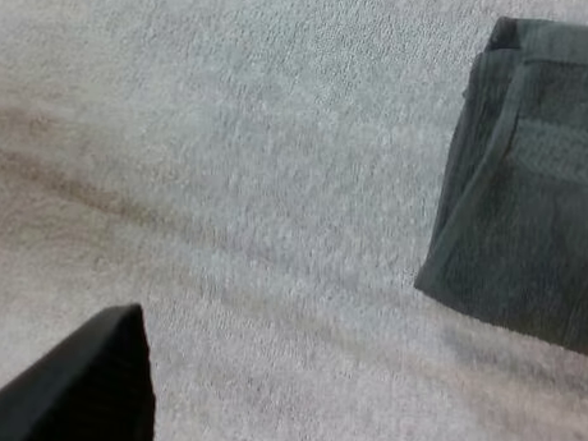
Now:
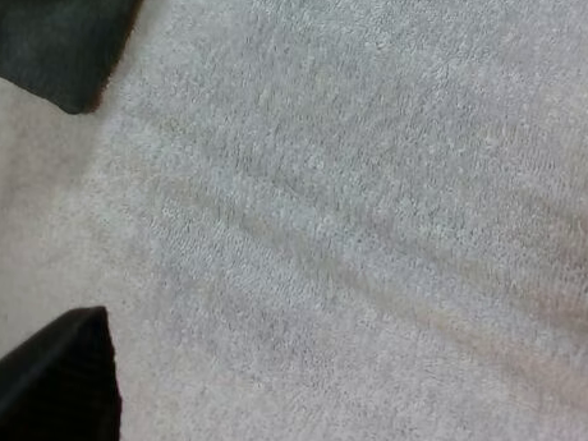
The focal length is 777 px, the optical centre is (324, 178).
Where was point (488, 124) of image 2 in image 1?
[431, 178]
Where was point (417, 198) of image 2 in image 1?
[377, 252]
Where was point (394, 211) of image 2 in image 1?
[358, 266]
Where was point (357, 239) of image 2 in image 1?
[328, 297]
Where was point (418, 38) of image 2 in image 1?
[363, 113]
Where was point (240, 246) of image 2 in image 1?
[223, 318]
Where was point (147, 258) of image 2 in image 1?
hidden
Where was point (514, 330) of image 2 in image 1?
[475, 359]
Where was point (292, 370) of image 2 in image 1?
[280, 428]
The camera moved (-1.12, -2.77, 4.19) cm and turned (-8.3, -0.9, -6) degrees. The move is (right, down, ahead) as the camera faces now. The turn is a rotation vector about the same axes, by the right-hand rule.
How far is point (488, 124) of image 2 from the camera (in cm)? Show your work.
Same point in image 1: (431, 178)
Lens distortion: small
With the camera's turn undone = (431, 178) rotated by (8.3, 0.9, 6) degrees = (450, 77)
Shift in y = 77 - 124 = -47 px
Pixels from centre = 77 - 178 = -101 px
Depth = (focal length * move down - pixels from centre * move ahead) / shift = (777 * (-2.77) - (-101) * 4.19) / (-47) = (-2152.29 - (-423.19)) / (-47) = -1729.1 / (-47) = 36.8 cm
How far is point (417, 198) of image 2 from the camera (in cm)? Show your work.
Same point in image 1: (377, 252)
Lens distortion: small
With the camera's turn undone = (377, 252) rotated by (8.3, 0.9, 6) degrees = (387, 145)
Shift in y = 145 - 198 = -53 px
Pixels from centre = 145 - 178 = -33 px
Depth = (focal length * move down - pixels from centre * move ahead) / shift = (777 * (-2.77) - (-33) * 4.19) / (-53) = (-2152.29 - (-138.27)) / (-53) = -2014.02 / (-53) = 38.0 cm
